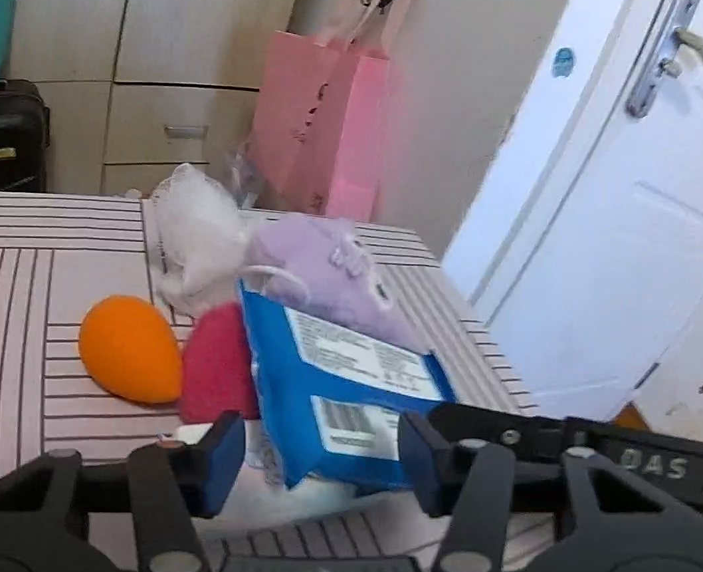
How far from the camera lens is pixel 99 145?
918mm

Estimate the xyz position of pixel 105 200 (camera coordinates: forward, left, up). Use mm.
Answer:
(297, 161, 58)

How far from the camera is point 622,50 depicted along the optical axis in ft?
1.607

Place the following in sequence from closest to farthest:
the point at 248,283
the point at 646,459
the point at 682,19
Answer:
the point at 646,459
the point at 248,283
the point at 682,19

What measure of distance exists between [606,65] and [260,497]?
586 millimetres

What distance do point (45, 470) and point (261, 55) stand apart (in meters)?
1.058

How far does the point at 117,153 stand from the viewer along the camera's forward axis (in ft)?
3.134

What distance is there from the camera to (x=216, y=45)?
91.4cm

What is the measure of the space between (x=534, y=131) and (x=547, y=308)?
34.8 cm

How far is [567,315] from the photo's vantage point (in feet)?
2.702

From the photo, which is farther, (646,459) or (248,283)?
(248,283)

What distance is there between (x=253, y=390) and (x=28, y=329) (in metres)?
0.119

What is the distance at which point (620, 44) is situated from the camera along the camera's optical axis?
1.583 ft

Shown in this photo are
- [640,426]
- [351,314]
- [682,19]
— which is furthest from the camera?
[640,426]

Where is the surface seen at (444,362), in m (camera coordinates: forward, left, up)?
(0.294, -0.057, -0.046)

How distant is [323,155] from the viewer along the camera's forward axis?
0.701m

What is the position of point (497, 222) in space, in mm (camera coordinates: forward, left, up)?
(610, -185, 81)

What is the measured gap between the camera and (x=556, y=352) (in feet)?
2.948

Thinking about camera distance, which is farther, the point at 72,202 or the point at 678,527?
the point at 72,202

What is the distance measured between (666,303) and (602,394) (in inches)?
12.60

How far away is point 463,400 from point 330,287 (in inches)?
4.24

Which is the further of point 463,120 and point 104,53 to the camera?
point 104,53

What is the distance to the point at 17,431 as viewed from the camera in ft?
0.520
